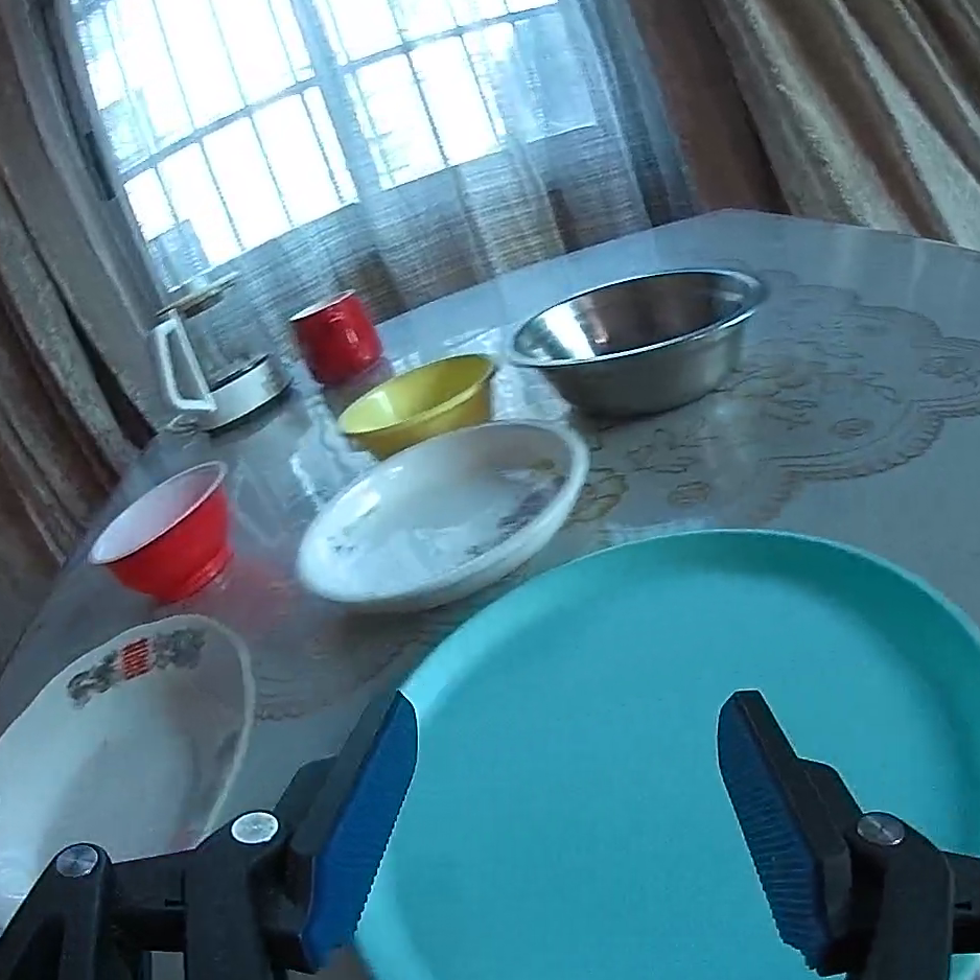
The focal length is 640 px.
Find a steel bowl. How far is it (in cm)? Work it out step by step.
Position in the image: (681, 353)
Opposite edges: (543, 371), (748, 318)
Apparent span = sqrt((748 - 543)^2 + (371 - 318)^2) = 212 px
Real span: about 11.8 cm
Depth = focal length * real span / apparent span = 640 * 11.8 / 212 = 35.6 cm
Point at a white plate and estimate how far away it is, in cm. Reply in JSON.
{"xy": [461, 509], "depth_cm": 34.2}
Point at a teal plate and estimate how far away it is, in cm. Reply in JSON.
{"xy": [565, 924], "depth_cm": 14.8}
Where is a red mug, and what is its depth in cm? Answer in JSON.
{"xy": [339, 344], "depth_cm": 63.6}
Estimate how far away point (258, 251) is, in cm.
98.1
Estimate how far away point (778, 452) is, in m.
0.305
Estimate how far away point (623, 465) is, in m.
0.337
